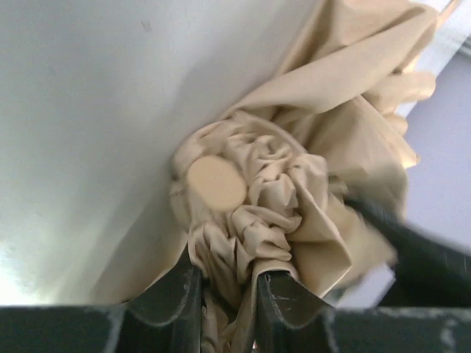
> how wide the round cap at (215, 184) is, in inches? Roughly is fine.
1 inch
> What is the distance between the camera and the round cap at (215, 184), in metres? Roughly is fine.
0.12 metres
